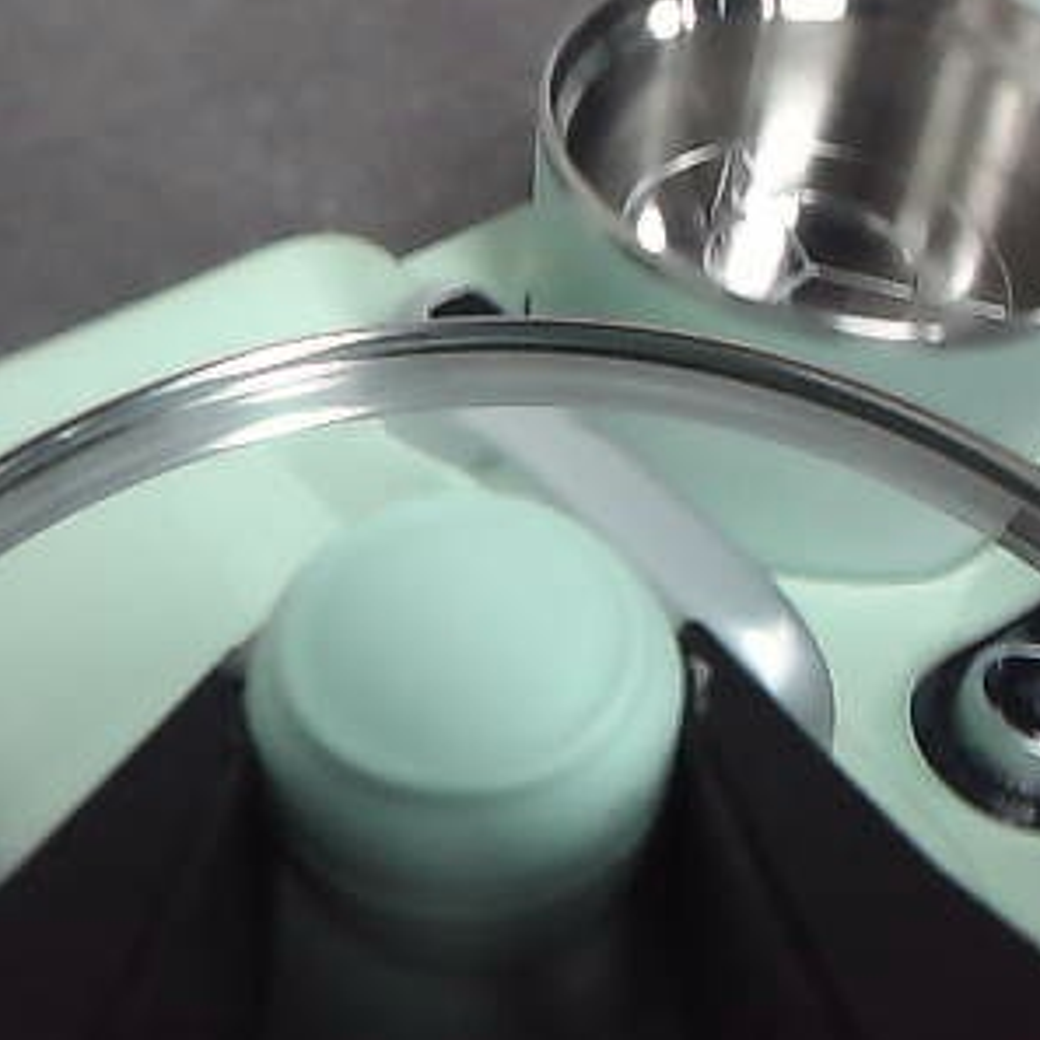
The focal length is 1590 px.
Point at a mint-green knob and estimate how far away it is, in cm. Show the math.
Position in the image: (467, 674)
Opposite edges: (419, 923), (504, 497)
Span in pixels = sqrt((504 - 419)^2 + (923 - 497)^2) = 434 px
Real span: about 3.0 cm
Distance from the camera = focal length * real span / span in pixels = 1590 * 3.0 / 434 = 11.0 cm
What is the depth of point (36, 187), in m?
0.585
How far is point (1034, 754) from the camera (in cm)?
35.2
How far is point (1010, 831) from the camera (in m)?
0.356
